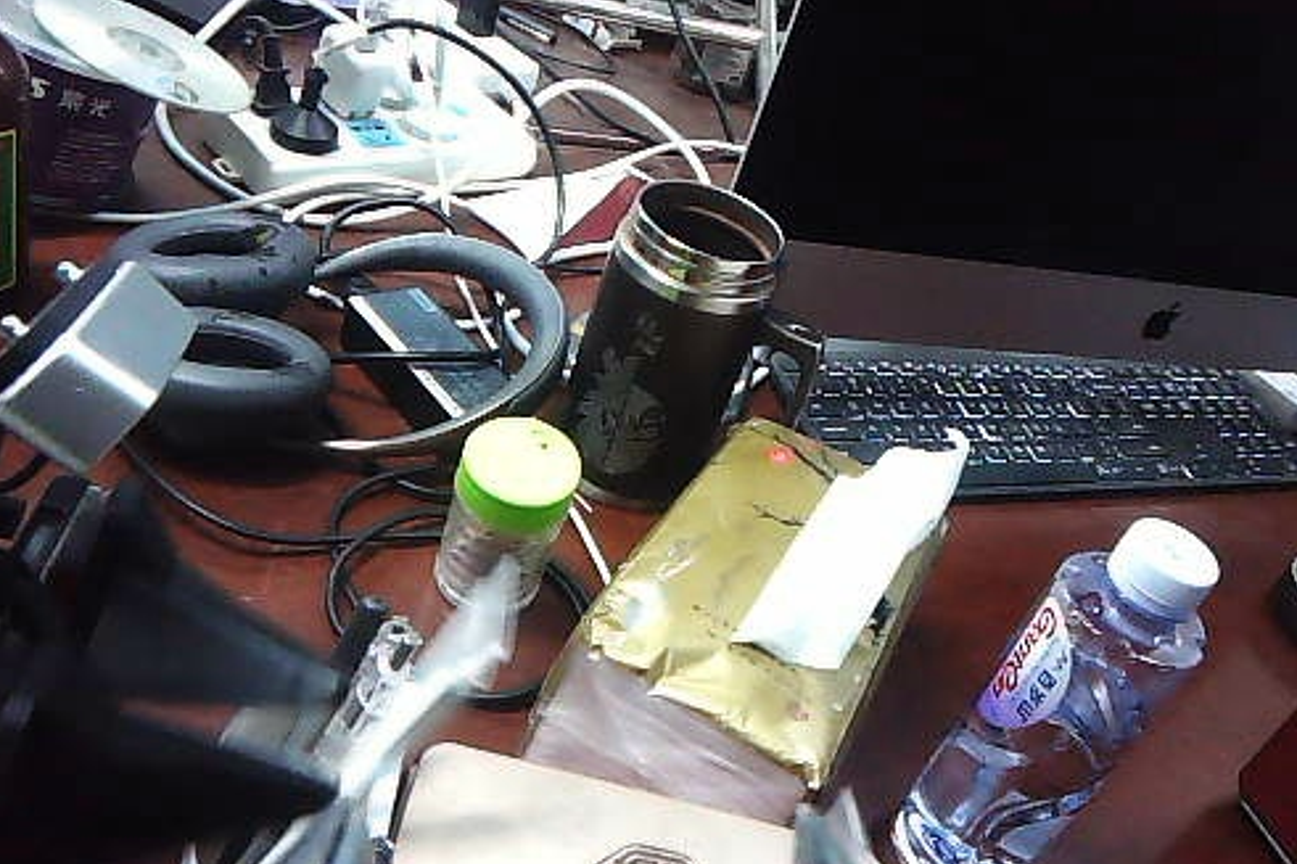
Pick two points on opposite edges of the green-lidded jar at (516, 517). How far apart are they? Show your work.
Actual span ≈ 4.7 cm
Edge pixels: (451, 498), (558, 529)
Apparent span = √((558 - 451)² + (529 - 498)²) = 111 px
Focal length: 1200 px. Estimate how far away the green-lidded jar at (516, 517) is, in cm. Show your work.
Depth = focal length × actual span / apparent span = 1200 × 4.7 / 111 = 50.8 cm
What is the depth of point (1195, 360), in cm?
81.1
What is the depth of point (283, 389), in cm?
54.6
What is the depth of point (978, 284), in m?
0.703
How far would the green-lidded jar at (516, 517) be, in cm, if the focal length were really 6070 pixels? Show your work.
Depth = focal length × actual span / apparent span = 6070 × 4.7 / 111 = 257.0 cm
